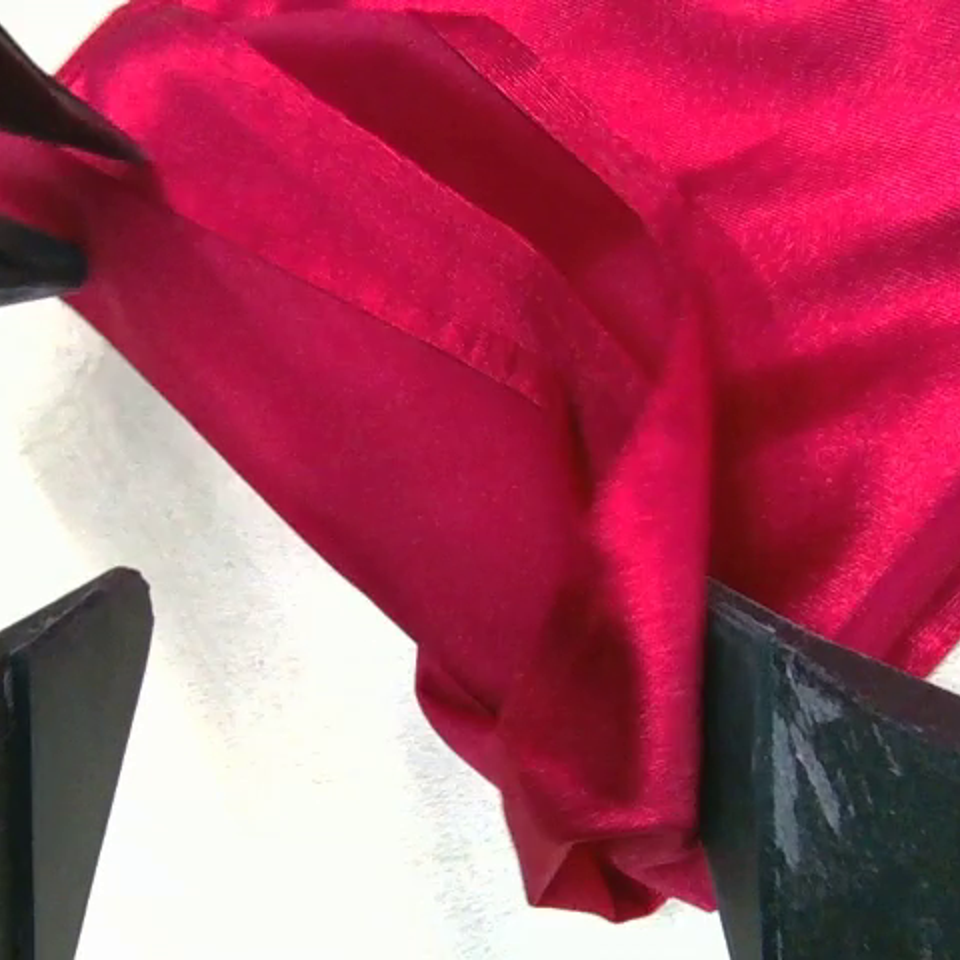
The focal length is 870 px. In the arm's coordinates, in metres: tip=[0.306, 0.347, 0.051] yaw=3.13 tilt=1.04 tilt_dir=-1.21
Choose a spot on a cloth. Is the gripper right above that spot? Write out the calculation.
Cloth: at (643, 301)
Spot straight below the gripper: (480, 574)
Offset right in the image ≈ 0.033 m
Offset up in the image ≈ 0.051 m
Image right, in the arm's axes = (cos(yaw), sin(yaw)) = (cos(3.13), sin(3.13)) = (-1.000, 0.012)
Image up, in the arm's axes = (-sin(yaw), cos(yaw)) = (-0.012, -1.000)
Move = offset right × image right + offset up × image up = 0.033 × (-1.000, 0.012) + 0.051 × (-0.012, -1.000) = (-0.034, -0.051) m
Target = tip + move = (0.306, 0.347) + (-0.034, -0.051) = (0.272, 0.296) m
Distance to move = √((-0.034)² + (-0.051)²) = 0.061 m
Lined up (within 0.02 m)? 0.061 ≥ 0.02, so no
